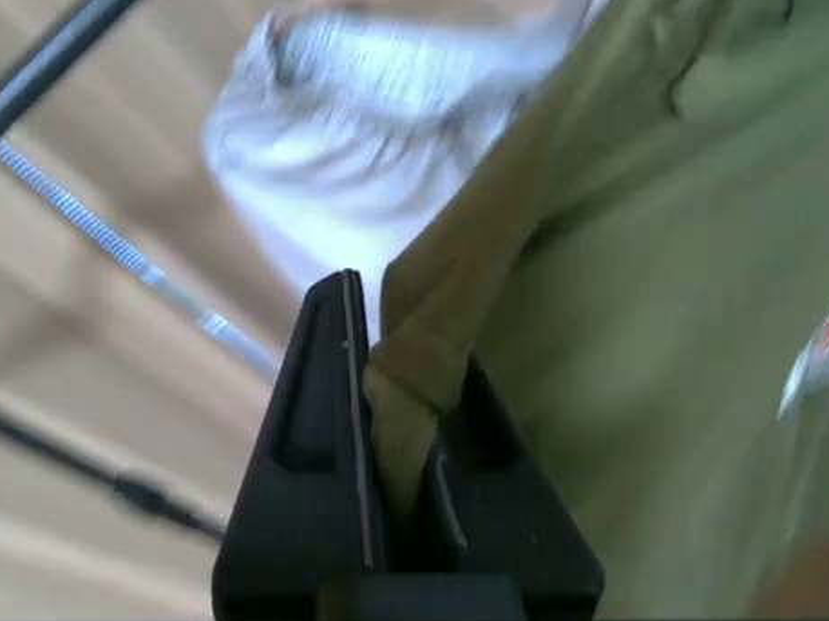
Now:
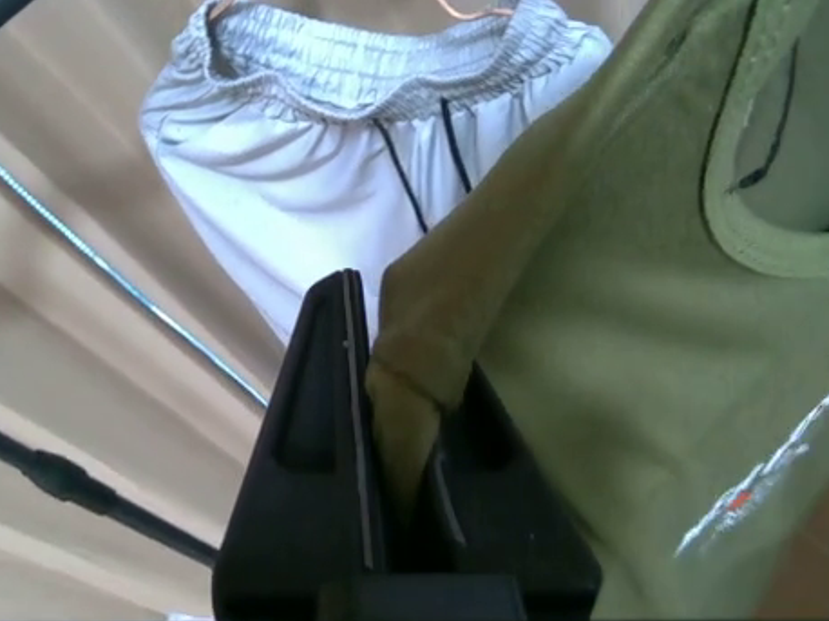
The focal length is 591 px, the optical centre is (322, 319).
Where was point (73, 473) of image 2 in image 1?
[155, 494]
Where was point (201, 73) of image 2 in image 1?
[264, 88]
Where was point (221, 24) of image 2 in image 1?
[282, 37]
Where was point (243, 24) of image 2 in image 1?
[304, 35]
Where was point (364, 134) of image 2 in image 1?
[432, 136]
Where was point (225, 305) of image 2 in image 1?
[285, 317]
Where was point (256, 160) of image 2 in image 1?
[319, 170]
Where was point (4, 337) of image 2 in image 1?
[74, 363]
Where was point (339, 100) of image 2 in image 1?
[404, 103]
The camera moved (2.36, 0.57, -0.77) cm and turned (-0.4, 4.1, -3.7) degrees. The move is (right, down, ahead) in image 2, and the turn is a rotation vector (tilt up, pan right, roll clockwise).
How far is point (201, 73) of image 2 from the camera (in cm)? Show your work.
In image 1: (264, 88)
Lens distortion: small
With the camera's turn undone = (264, 88) rotated by (0.4, -4.1, 3.7) degrees = (236, 77)
Disparity in x = 236 - 201 = 35 px
Pixels from centre = 236 - 322 = -86 px
Depth = (focal length · move right - pixels from centre · move ahead) / disparity = (591 · 2.36 - (-86) · (-0.77)) / 35 = (1394.76 - 66.22) / 35 = 1328.54 / 35 = 38.0 cm
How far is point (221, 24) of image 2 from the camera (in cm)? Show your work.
In image 1: (282, 37)
Lens distortion: small
With the camera's turn undone = (282, 37) rotated by (0.4, -4.1, 3.7) degrees = (258, 27)
Disparity in x = 258 - 221 = 37 px
Pixels from centre = 258 - 322 = -64 px
Depth = (focal length · move right - pixels from centre · move ahead) / disparity = (591 · 2.36 - (-64) · (-0.77)) / 37 = (1394.76 - 49.28) / 37 = 1345.48 / 37 = 36.4 cm
